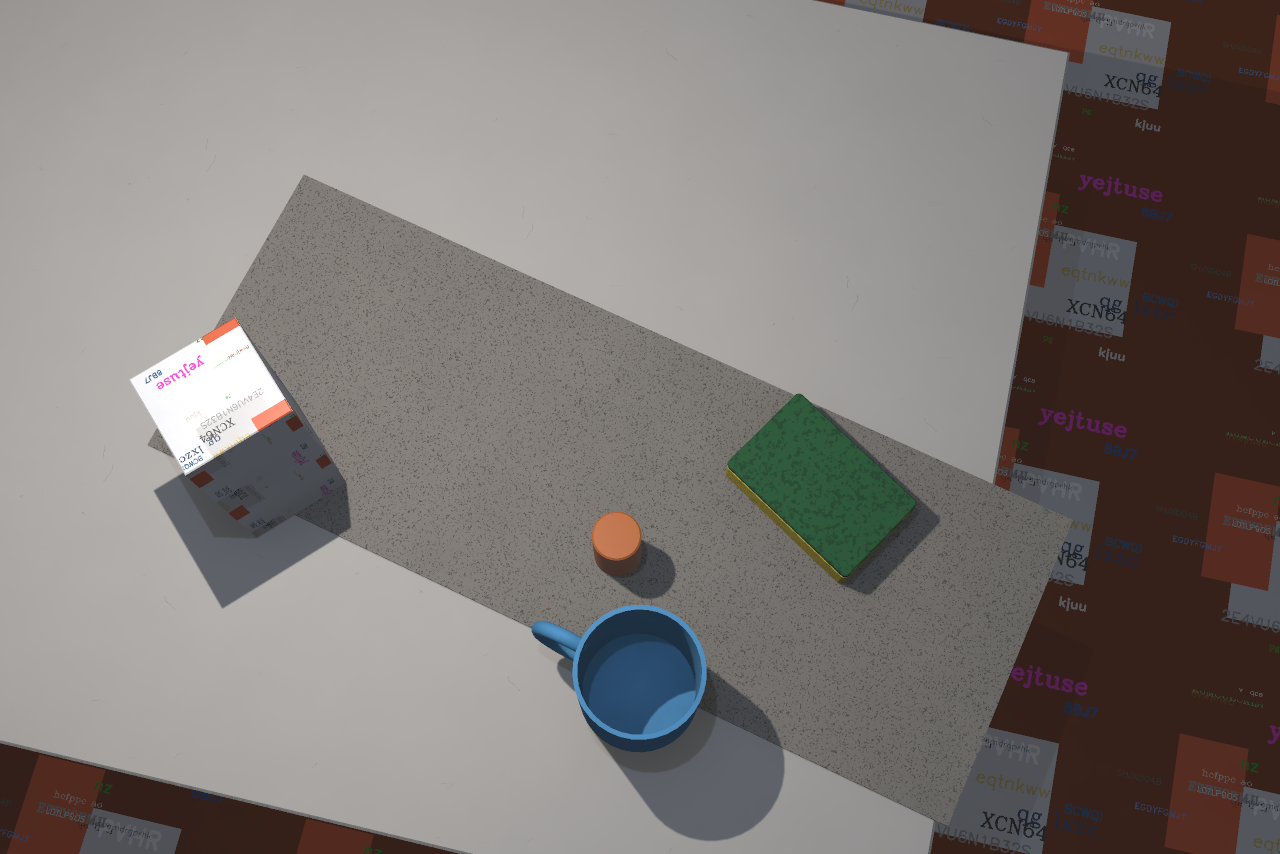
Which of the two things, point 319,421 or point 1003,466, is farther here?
point 1003,466

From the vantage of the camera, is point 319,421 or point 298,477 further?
point 319,421

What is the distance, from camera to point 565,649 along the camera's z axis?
41.37 inches

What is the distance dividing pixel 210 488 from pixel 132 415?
19.4 cm

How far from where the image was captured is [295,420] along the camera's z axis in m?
0.95

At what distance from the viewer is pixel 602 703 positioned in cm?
106.8

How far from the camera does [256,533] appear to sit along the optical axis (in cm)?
109.3

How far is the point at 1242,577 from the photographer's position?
187.5 cm

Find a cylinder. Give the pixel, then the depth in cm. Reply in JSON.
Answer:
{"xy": [617, 543], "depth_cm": 103.9}

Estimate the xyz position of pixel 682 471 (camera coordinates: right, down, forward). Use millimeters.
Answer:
(30, 32, 1116)

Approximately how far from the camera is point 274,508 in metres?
1.07

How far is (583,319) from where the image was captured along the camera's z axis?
3.762 ft

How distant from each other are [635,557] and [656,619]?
62 mm

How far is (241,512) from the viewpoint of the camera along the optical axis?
103.8 centimetres

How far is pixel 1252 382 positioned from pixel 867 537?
1.06 m

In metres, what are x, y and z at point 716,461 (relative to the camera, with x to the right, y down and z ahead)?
(0.054, 0.025, 1.118)

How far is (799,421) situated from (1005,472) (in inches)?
34.75

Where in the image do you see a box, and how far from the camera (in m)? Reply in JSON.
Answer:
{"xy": [237, 429], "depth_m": 0.933}

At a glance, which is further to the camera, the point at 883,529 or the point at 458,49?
the point at 458,49
